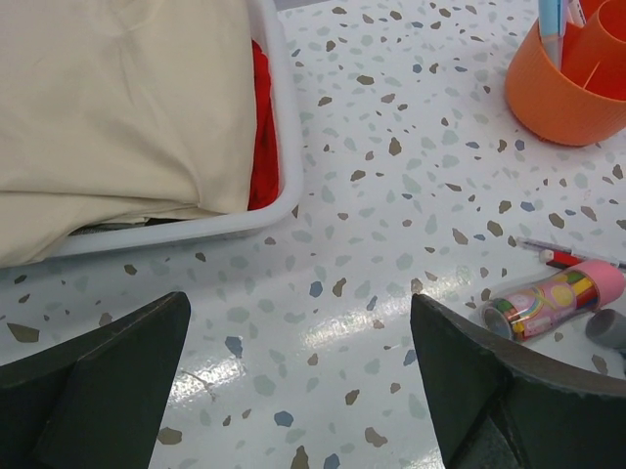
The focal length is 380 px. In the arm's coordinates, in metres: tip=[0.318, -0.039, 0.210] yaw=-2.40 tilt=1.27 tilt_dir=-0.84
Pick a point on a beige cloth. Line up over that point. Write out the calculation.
Beige cloth: at (129, 112)
Spot straight below the gripper: (299, 361)
Offset right in the picture ≈ -0.113 m
Offset up in the picture ≈ 0.137 m
Picture right, in the arm's axes = (cos(yaw), sin(yaw)) = (cos(-2.40), sin(-2.40)) = (-0.737, -0.675)
Picture up, in the arm's axes = (-sin(yaw), cos(yaw)) = (0.675, -0.737)
Move = offset right × picture right + offset up × picture up = -0.113 × (-0.737, -0.675) + 0.137 × (0.675, -0.737) = (0.176, -0.025) m
Goal = tip + move = (0.318, -0.039) + (0.176, -0.025) = (0.494, -0.064) m
Length of the move = √(0.176² + (-0.025)²) = 0.178 m
Lined up before moving (within 0.02 m)? 0.178 ≥ 0.02, so no
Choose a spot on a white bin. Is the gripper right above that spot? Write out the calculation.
White bin: at (268, 33)
Spot straight below the gripper: (299, 361)
Offset right in the picture ≈ -0.033 m
Offset up in the picture ≈ 0.272 m
Picture right, in the arm's axes = (cos(yaw), sin(yaw)) = (cos(-2.40), sin(-2.40)) = (-0.737, -0.675)
Picture up, in the arm's axes = (-sin(yaw), cos(yaw)) = (0.675, -0.737)
Move = offset right × picture right + offset up × picture up = -0.033 × (-0.737, -0.675) + 0.272 × (0.675, -0.737) = (0.208, -0.178) m
Goal = tip + move = (0.318, -0.039) + (0.208, -0.178) = (0.526, -0.217) m
Length of the move = √(0.208² + (-0.178)²) = 0.274 m
Lined up (within 0.02 m)? 0.274 ≥ 0.02, so no
